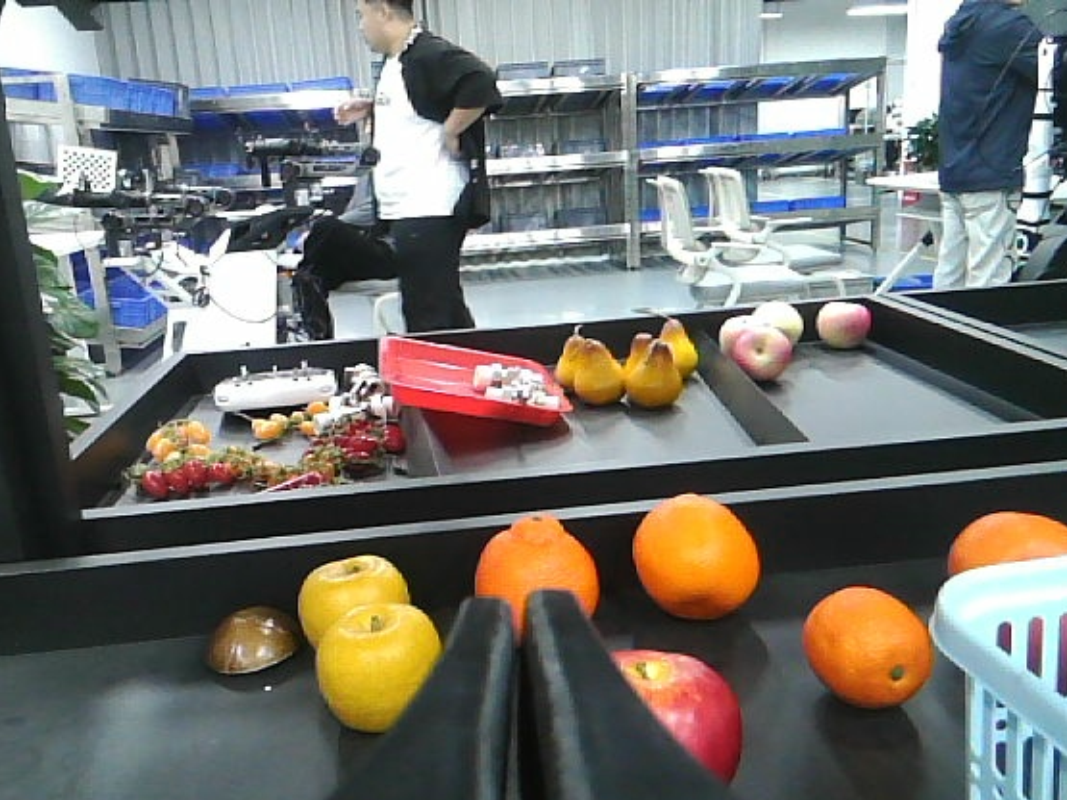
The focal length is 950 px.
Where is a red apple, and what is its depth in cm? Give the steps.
Location: (762, 350)
Edge pixels: (741, 329), (781, 370)
Size in the image = sqrt((781 - 741)**2 + (370 - 329)**2) = 57 px
Real size ~ 8.3 cm
Depth = focal length * real size / size in the image = 950 * 8.3 / 57 = 138.3 cm
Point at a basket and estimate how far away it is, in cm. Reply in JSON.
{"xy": [1048, 635], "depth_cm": 46.8}
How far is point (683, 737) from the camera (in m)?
0.493
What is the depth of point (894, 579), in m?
0.791
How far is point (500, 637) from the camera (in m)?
0.103
